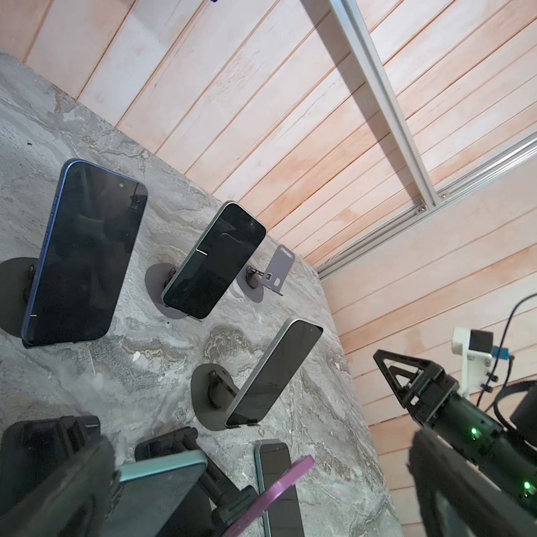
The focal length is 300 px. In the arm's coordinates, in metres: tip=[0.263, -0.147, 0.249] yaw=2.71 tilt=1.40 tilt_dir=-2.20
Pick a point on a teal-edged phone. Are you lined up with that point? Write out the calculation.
Teal-edged phone: pixel (161, 484)
Going straight down, the gripper lands: below the picture
Error right in the picture ≈ 0.027 m
Error up in the picture ≈ 0.013 m
Picture right, in the arm's axes = (cos(yaw), sin(yaw)) = (cos(2.71), sin(2.71)) = (-0.908, 0.418)
Picture up, in the arm's axes = (-sin(yaw), cos(yaw)) = (-0.418, -0.908)
Move = error right * picture right + error up * picture up = 0.027 * (-0.908, 0.418) + 0.013 * (-0.418, -0.908) = (-0.030, -0.001) m
New position = tip + move = (0.263, -0.147) + (-0.030, -0.001) = (0.233, -0.148) m
Distance to move = sqrt((-0.030)^2 + (-0.001)^2) = 0.030 m
Lined up (within 0.02 m)? 0.030 >= 0.02, so no
